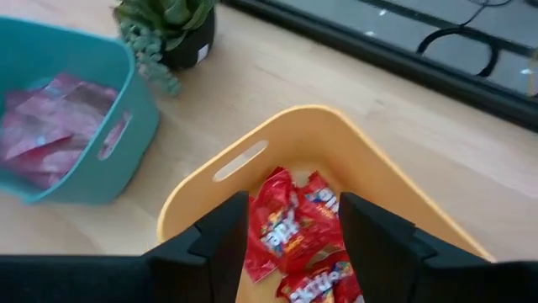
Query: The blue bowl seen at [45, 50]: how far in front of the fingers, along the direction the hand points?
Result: I'd say 20.1 cm.
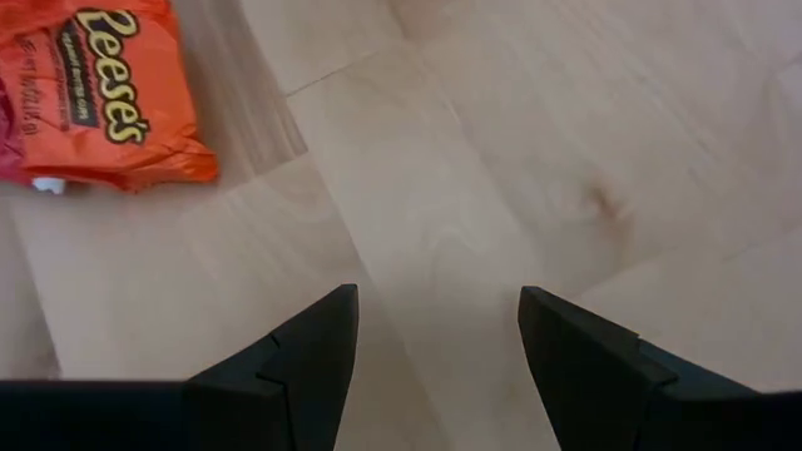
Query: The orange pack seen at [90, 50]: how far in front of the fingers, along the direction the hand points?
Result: I'd say 3.1 cm.
